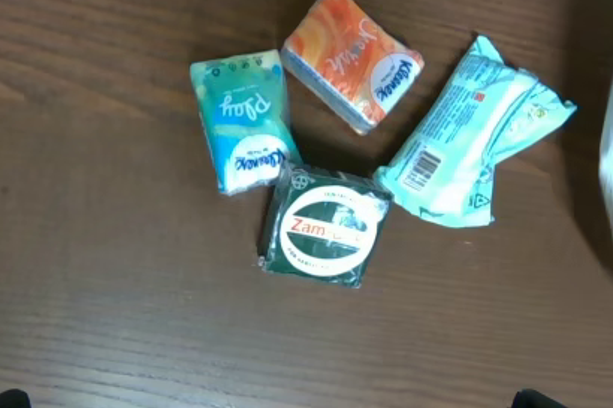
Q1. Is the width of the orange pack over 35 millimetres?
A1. yep

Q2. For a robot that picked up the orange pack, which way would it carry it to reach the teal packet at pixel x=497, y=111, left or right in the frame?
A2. right

